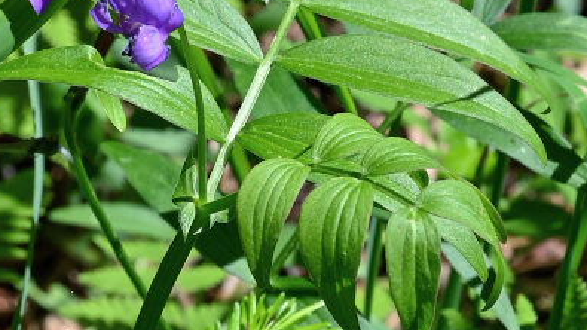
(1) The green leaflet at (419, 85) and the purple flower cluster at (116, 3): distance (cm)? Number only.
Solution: 6.8
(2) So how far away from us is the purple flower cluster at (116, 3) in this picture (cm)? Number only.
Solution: 37.0
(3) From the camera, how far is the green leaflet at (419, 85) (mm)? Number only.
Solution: 381
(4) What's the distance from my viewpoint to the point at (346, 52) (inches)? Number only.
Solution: 15.3
